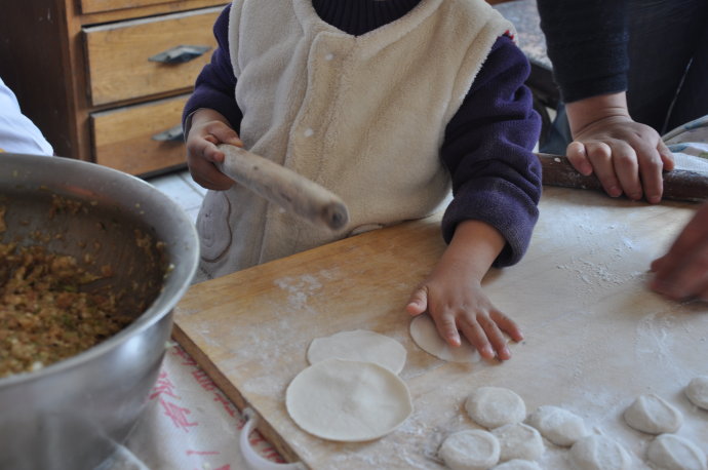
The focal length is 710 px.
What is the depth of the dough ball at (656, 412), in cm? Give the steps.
Opposite edges: (623, 415), (682, 415)
Physical size ≈ 5.8 cm
Size in the image = 682 - 623 = 59 px
Depth = focal length × physical size / size in the image = 710 × 5.8 / 59 = 69.8 cm
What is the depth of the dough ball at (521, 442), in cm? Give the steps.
Opposite edges: (492, 434), (540, 434)
Physical size ≈ 4.4 cm
Size in the image = 540 - 492 = 48 px
Depth = focal length × physical size / size in the image = 710 × 4.4 / 48 = 65.1 cm
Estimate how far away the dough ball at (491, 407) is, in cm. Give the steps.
Opposite edges: (463, 407), (526, 407)
Physical size ≈ 6.0 cm
Size in the image = 526 - 463 = 63 px
Depth = focal length × physical size / size in the image = 710 × 6.0 / 63 = 67.6 cm
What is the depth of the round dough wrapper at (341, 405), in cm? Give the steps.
Opposite edges: (284, 396), (413, 407)
Physical size ≈ 12.6 cm
Size in the image = √((413 - 284)² + (407 - 396)²) = 129 px
Depth = focal length × physical size / size in the image = 710 × 12.6 / 129 = 69.3 cm
